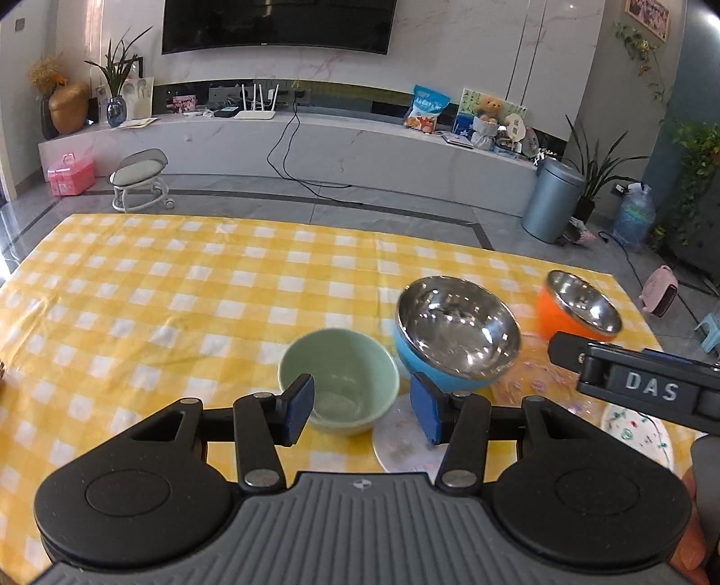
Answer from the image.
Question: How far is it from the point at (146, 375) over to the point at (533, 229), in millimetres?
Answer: Roughly 1728 mm.

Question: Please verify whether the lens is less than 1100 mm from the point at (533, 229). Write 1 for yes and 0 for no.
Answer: 0

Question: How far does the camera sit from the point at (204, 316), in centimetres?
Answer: Roughly 34.5 cm.

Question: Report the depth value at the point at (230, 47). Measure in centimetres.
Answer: Roughly 128.2 cm.

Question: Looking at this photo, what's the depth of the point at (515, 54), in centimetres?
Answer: Roughly 127.8 cm.

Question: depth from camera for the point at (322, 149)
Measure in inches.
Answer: Roughly 57.9 in.

